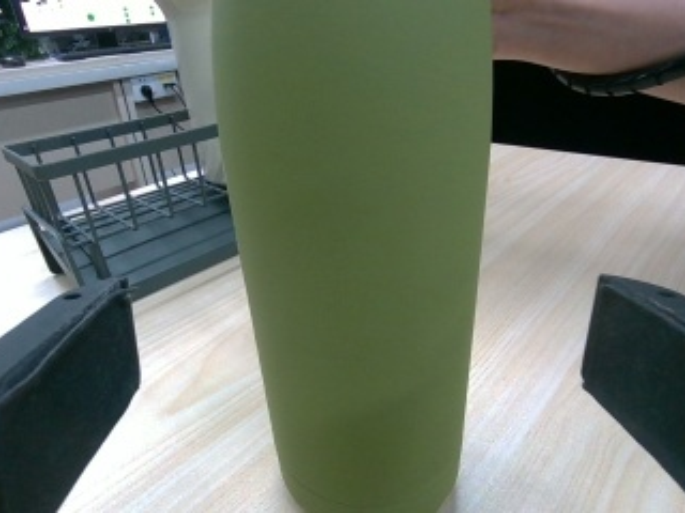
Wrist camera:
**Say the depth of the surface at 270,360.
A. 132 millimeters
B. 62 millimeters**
A. 132 millimeters

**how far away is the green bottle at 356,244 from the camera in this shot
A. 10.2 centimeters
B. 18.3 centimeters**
A. 10.2 centimeters

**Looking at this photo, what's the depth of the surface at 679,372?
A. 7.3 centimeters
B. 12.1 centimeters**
A. 7.3 centimeters

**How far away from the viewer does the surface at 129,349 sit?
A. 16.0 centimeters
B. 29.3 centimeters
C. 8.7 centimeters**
C. 8.7 centimeters

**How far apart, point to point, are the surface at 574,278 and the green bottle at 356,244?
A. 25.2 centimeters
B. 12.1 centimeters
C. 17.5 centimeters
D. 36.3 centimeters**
A. 25.2 centimeters

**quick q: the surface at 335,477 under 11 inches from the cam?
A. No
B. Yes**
B. Yes

